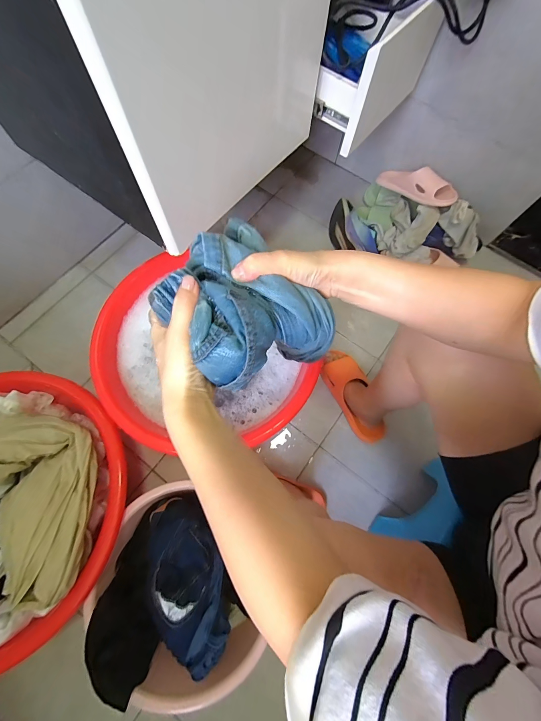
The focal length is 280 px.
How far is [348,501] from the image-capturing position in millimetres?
681

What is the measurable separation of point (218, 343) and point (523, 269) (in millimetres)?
1118

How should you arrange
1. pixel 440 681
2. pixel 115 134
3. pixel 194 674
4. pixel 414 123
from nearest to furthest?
pixel 440 681 < pixel 115 134 < pixel 194 674 < pixel 414 123

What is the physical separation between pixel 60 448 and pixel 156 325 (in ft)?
1.395

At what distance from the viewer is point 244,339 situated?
0.817 feet

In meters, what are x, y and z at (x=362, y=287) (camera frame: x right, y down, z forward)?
(0.099, -0.078, 0.304)

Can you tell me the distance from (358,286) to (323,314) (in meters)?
0.048

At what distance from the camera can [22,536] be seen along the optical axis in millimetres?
460

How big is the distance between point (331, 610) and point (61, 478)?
535mm

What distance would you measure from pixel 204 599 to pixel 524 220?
4.239 feet

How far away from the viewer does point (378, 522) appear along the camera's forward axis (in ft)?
2.080

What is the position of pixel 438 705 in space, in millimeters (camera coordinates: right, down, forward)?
(74, 153, 125)

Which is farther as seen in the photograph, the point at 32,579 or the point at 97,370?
the point at 97,370

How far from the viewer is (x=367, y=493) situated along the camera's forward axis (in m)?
0.692

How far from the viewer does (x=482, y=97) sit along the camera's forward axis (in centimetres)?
69.6

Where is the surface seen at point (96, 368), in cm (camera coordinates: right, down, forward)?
(-36.8, 1.7, 60.1)

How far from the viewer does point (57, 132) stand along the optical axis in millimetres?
433

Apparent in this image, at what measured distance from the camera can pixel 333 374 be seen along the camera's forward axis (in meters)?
0.747

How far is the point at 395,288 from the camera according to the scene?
0.989 feet

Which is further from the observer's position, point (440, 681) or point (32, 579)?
point (32, 579)

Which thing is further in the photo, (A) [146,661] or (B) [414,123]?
(B) [414,123]

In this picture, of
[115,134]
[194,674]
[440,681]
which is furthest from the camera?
[194,674]

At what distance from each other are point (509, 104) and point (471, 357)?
2.541 ft
